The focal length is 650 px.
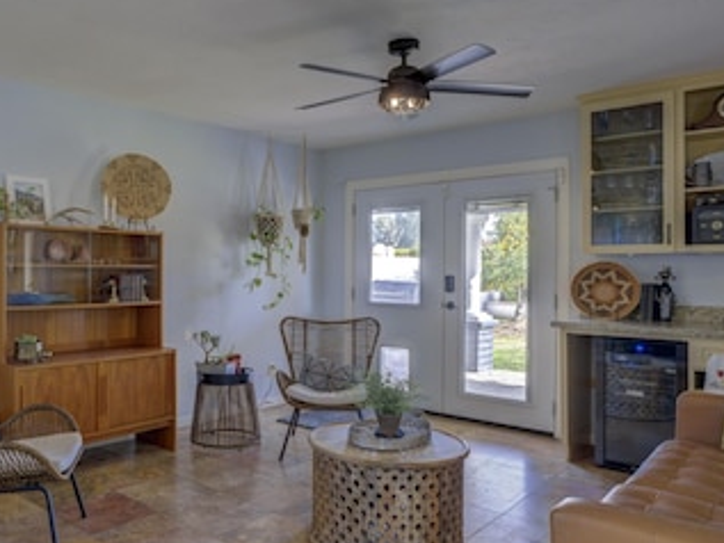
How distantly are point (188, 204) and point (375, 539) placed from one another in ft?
10.2

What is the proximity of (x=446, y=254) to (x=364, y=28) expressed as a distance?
2.72 m

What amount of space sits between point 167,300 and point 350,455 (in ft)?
8.36

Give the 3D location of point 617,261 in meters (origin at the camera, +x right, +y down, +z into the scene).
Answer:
(1.71, -0.06, 5.04)

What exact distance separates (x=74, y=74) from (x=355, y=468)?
9.25ft

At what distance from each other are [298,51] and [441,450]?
7.11ft

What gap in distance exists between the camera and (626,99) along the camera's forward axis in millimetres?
4636

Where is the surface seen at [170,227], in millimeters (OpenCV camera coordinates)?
(-1494, -345, 4809)

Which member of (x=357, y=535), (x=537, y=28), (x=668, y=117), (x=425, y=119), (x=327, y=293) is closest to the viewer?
(x=357, y=535)

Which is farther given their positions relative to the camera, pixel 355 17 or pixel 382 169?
pixel 382 169

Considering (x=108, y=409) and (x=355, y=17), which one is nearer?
(x=355, y=17)

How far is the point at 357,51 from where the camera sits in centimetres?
358

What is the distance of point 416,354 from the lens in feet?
19.2

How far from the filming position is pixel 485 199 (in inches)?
217

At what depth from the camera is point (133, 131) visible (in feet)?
14.9

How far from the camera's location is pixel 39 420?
3.40 m

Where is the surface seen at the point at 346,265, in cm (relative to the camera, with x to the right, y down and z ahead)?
(-20, -5, 627)

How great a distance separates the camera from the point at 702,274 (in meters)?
4.82

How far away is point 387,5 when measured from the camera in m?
3.01

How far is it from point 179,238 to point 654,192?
325 centimetres

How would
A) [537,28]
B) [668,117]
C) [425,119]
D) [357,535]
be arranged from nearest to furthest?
[357,535] → [537,28] → [668,117] → [425,119]

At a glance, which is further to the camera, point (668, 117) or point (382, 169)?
point (382, 169)

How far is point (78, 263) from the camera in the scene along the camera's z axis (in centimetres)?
397
